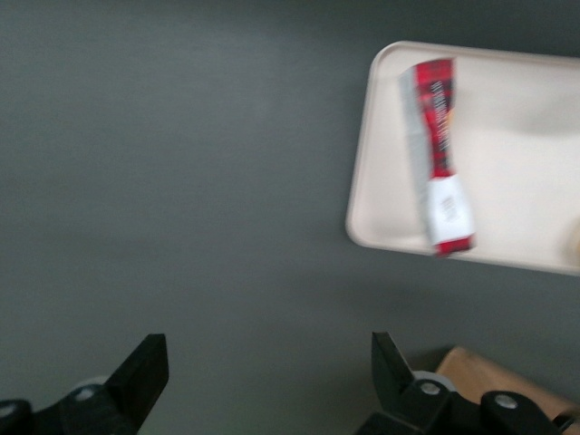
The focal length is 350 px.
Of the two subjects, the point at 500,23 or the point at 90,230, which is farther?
the point at 90,230

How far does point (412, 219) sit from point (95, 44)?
49.0 cm

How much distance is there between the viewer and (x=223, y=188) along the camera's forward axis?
19.61 inches

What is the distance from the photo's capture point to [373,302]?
0.521 m

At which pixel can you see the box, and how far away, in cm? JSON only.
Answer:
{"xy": [439, 150], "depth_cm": 37.2}

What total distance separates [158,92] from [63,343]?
0.435 metres

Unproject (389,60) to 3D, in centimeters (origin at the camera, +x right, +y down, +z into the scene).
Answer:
(12.3, -20.6, 44.4)

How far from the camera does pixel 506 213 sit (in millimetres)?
477

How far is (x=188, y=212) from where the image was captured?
0.510 meters

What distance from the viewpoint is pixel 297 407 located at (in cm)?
57.1

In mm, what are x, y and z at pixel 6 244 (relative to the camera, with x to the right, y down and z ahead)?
(-444, 34, 543)

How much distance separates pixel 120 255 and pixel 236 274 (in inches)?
7.10

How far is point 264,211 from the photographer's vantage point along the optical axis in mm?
501

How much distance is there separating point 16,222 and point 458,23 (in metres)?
0.678

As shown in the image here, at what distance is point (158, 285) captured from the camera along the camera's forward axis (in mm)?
540

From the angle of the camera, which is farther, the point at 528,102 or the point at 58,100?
the point at 58,100

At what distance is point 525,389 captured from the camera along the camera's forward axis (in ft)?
1.607
